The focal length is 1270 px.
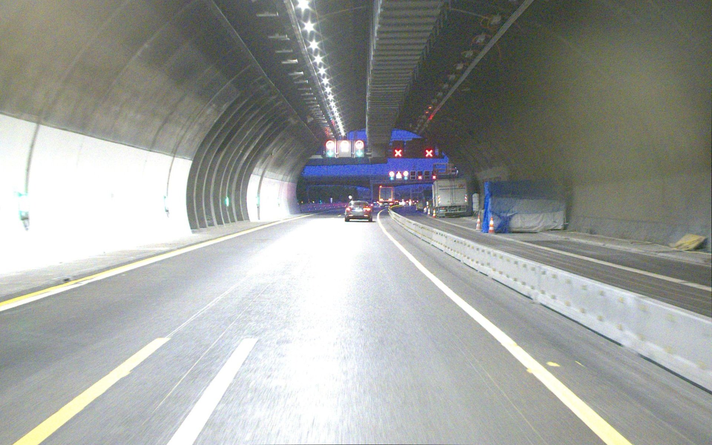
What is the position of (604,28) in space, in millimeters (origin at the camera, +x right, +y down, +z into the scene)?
(7377, -5533, 37381)

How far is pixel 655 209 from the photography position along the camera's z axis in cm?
4363

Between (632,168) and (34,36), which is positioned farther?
(632,168)

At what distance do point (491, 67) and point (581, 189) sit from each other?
7.70 metres

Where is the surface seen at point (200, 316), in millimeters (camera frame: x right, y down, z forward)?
(-1973, 1263, 16323)

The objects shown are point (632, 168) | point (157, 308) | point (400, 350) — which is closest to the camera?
point (400, 350)

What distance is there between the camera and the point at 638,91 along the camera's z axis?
40.6 metres

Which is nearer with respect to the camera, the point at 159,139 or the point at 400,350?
the point at 400,350

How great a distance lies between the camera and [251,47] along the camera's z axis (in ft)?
135

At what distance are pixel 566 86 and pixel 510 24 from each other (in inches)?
254

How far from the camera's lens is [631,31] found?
3567 centimetres

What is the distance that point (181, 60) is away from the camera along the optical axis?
35.0 metres

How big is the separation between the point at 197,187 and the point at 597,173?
17.2 meters

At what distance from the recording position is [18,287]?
20.3 m

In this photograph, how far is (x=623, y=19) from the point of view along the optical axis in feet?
114

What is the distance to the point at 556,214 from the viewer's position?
191ft

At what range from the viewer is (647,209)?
148 ft

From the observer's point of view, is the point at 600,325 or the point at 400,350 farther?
the point at 600,325

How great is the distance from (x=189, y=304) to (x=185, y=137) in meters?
27.0

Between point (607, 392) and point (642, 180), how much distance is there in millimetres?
36982

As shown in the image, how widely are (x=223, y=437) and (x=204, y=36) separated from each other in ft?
90.0

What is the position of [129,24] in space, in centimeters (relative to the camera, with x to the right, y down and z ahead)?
(-485, -416, 2752)

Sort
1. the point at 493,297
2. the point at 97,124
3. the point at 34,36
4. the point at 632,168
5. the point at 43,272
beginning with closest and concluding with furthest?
1. the point at 493,297
2. the point at 34,36
3. the point at 43,272
4. the point at 97,124
5. the point at 632,168
